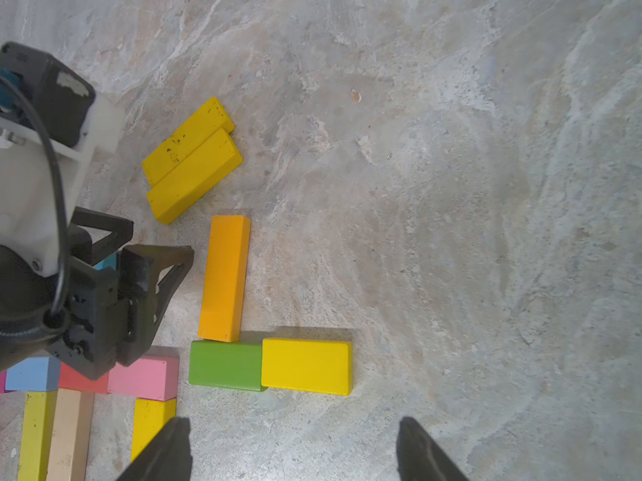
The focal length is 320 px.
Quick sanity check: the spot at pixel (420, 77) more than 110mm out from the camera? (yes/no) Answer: Yes.
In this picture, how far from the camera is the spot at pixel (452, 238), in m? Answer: 0.21m.
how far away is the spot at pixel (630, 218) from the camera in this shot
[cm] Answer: 19cm.
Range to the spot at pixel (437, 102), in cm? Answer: 23cm.
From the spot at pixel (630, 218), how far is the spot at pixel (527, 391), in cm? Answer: 11cm.
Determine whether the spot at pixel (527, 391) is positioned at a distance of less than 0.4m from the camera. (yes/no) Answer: Yes.
